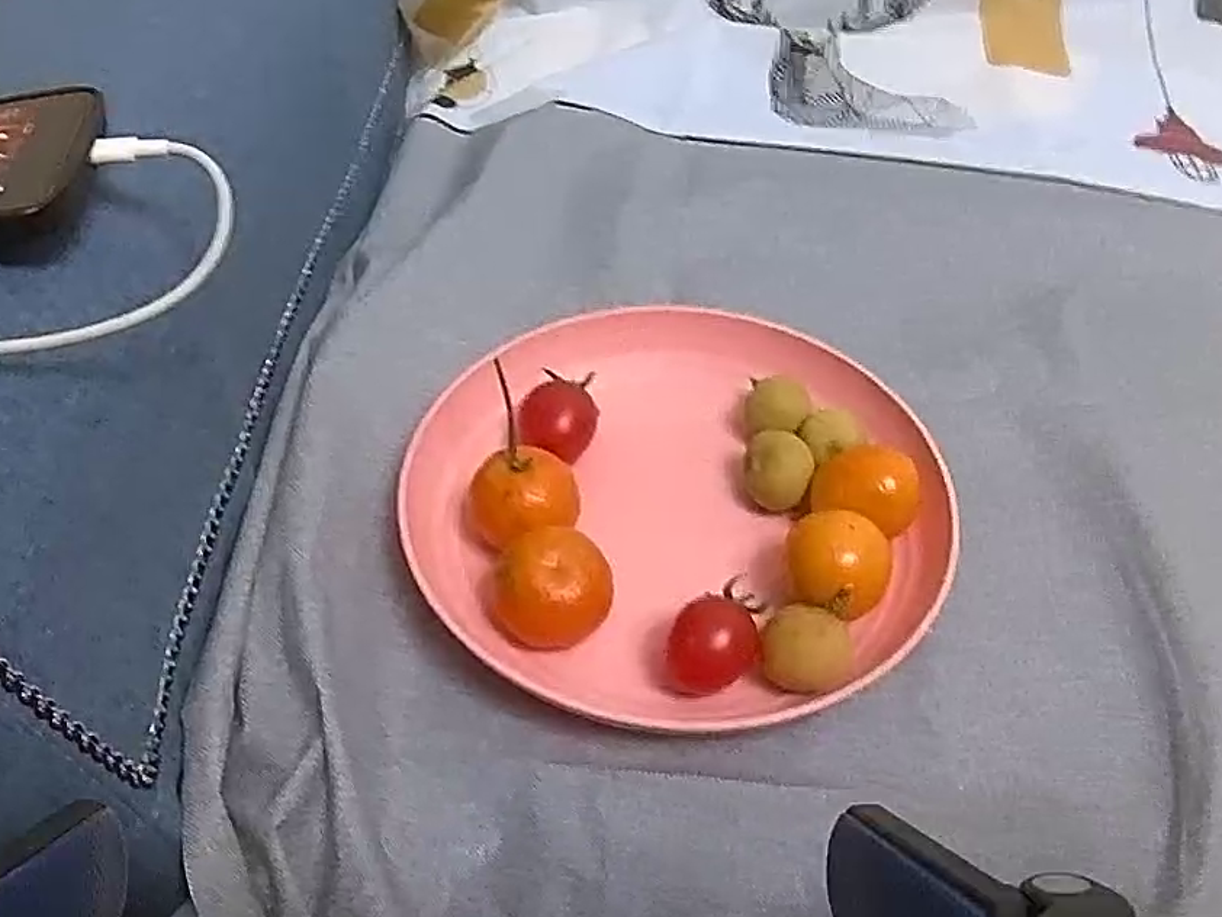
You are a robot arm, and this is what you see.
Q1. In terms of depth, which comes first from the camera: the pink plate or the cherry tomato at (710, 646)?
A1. the cherry tomato

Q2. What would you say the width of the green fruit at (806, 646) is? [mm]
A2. 29 millimetres

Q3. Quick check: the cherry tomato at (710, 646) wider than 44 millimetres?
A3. nope

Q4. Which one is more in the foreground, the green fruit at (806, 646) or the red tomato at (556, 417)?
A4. the green fruit

